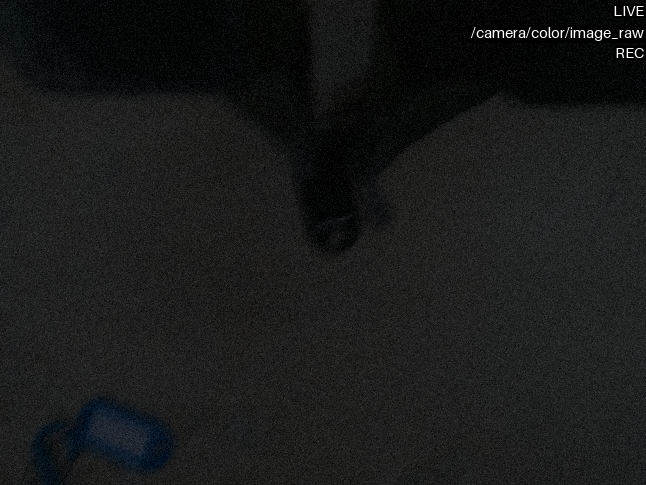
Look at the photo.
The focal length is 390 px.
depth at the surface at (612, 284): 14 centimetres.
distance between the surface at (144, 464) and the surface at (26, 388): 7 centimetres.
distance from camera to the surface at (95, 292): 18 centimetres.
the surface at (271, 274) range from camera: 16 centimetres.
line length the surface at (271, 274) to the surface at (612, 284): 13 centimetres.
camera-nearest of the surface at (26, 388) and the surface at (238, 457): The surface at (238, 457).
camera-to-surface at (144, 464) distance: 17 centimetres.
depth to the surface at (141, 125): 18 centimetres.
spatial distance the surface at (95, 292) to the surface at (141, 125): 8 centimetres.
